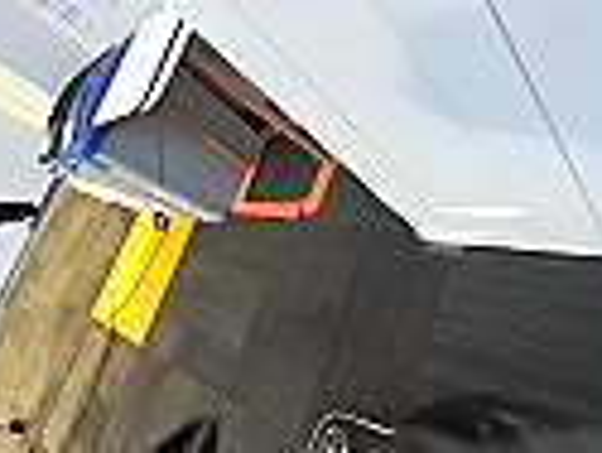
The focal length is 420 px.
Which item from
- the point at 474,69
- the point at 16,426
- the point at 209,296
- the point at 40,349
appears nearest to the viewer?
the point at 474,69

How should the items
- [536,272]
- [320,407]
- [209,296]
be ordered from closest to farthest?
[536,272] → [320,407] → [209,296]

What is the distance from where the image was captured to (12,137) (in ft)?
5.925

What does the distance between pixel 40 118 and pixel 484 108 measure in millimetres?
1955

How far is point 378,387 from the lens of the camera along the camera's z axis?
991mm

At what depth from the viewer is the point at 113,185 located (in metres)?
1.646

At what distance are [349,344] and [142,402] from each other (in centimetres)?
88.7

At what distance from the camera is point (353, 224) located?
1.269m

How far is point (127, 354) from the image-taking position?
171.2cm

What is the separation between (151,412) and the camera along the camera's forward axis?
145.4 centimetres

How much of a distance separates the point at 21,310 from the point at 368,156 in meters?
2.839

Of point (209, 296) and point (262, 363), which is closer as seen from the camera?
point (262, 363)

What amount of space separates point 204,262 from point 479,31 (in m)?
1.383

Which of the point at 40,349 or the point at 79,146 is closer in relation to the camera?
the point at 79,146

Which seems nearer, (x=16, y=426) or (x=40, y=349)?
(x=16, y=426)

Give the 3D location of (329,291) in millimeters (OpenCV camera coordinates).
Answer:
(83, 187, 1209)

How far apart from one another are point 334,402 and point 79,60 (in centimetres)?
164.7

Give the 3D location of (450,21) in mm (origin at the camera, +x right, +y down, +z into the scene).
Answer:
(160, -220, 458)

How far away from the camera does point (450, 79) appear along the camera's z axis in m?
0.538

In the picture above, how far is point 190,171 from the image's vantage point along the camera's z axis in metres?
1.526

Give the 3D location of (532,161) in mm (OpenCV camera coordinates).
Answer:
(343, -96, 634)

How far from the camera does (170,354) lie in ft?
5.020

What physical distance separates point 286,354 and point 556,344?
672mm
